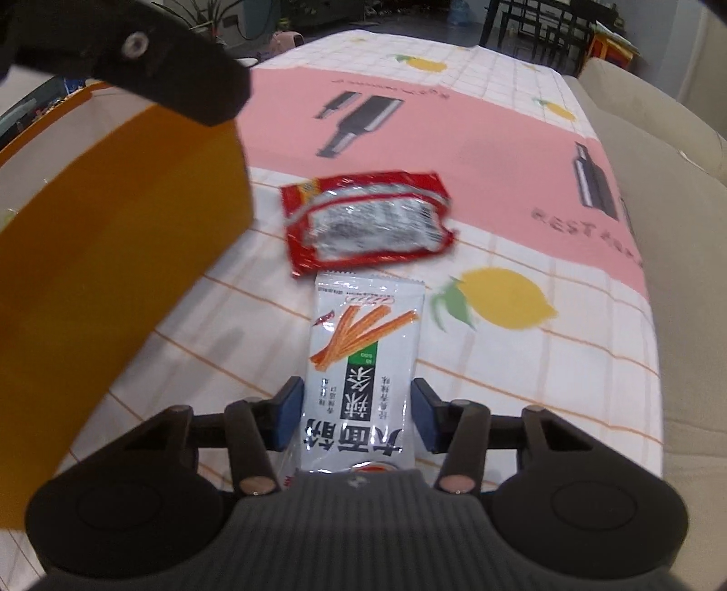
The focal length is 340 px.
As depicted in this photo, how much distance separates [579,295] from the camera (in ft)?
0.659

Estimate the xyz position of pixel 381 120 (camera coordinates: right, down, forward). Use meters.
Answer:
(0.025, -0.203, 0.331)

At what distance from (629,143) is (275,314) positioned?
62.9cm

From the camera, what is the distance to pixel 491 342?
183mm

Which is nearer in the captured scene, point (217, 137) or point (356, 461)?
point (356, 461)

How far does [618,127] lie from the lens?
0.438 metres

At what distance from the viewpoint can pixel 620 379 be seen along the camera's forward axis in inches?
6.47

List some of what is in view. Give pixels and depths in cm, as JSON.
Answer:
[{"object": "white snack packet", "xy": [364, 355], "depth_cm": 14.6}, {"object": "red snack packet", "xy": [368, 217], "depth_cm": 19.7}, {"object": "orange box", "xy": [105, 254], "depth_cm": 12.9}, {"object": "counter", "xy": [523, 373], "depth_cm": 17.2}]

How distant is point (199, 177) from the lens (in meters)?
0.165

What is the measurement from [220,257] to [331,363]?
0.402ft

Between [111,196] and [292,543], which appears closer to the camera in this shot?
[292,543]

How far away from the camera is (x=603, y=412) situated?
15.4 centimetres

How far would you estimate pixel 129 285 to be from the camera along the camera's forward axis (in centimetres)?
15.0

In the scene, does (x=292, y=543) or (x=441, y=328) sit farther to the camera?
(x=441, y=328)

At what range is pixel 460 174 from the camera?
27.5 centimetres

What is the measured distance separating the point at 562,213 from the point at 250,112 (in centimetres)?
36.3

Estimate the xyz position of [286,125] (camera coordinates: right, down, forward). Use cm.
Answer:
(-7.7, -19.7, 32.7)

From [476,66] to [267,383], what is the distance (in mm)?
667
